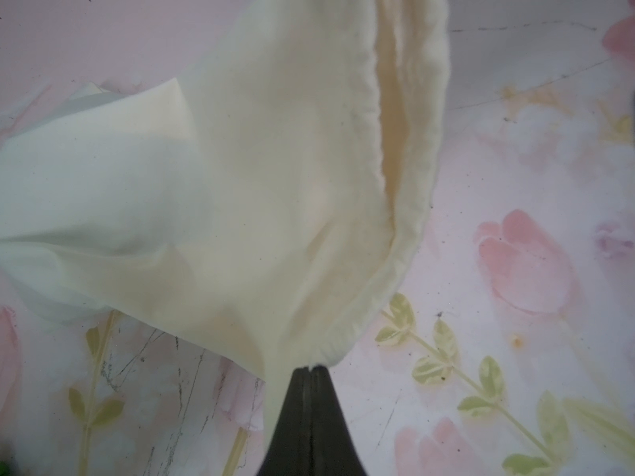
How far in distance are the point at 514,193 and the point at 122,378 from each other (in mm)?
321

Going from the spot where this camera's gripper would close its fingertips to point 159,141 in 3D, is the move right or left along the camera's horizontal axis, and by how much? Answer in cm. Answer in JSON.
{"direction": "left", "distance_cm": 10.7}

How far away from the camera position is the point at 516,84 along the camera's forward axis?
20.4 cm

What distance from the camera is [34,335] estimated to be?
220 mm

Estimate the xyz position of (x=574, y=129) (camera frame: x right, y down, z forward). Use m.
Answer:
(0.184, -0.073, 0.195)

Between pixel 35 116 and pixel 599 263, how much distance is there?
19.14 inches

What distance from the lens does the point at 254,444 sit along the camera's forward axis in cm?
18.9

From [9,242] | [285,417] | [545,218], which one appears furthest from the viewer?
[545,218]

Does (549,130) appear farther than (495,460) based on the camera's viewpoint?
Yes

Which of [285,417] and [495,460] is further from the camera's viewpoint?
[495,460]

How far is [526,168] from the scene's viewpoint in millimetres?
195

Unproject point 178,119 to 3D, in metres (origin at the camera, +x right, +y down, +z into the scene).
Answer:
(-0.096, -0.077, 0.181)

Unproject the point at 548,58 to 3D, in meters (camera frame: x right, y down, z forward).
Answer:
(0.174, -0.128, 0.204)

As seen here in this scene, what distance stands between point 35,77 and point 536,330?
486 millimetres

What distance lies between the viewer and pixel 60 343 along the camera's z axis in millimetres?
216

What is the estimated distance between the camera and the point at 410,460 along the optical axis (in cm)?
17.8

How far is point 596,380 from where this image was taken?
0.568ft

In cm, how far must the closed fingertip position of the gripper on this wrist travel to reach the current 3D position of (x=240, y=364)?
11.5

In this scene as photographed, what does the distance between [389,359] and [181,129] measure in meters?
0.21

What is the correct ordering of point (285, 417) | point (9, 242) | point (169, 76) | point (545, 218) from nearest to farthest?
point (285, 417)
point (9, 242)
point (545, 218)
point (169, 76)

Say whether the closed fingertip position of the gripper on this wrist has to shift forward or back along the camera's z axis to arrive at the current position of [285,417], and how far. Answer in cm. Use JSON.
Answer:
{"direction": "back", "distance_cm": 2.5}

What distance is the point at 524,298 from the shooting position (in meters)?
0.18

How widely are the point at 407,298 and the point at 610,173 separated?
160mm

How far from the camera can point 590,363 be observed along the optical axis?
0.573 ft

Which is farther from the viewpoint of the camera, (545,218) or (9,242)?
(545,218)

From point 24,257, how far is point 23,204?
3.1cm

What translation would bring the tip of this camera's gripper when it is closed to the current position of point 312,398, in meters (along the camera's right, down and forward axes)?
(0.001, -0.004, -0.017)
